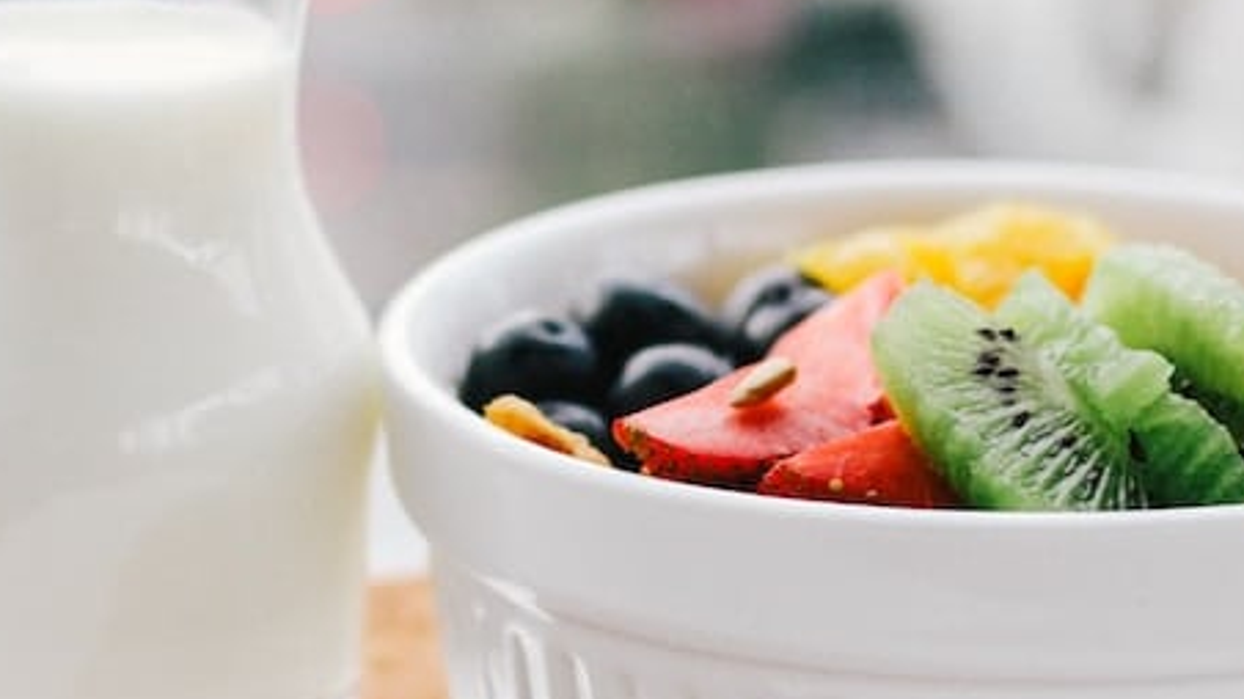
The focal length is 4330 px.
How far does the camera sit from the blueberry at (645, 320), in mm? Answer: Its depth is about 449 mm.
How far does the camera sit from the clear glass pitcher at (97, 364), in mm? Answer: Its depth is about 427 mm.
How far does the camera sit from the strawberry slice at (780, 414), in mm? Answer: Its depth is about 417 mm.
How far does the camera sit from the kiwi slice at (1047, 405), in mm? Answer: Its depth is about 404 mm.
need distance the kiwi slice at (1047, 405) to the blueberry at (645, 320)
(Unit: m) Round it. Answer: Just about 0.06 m.
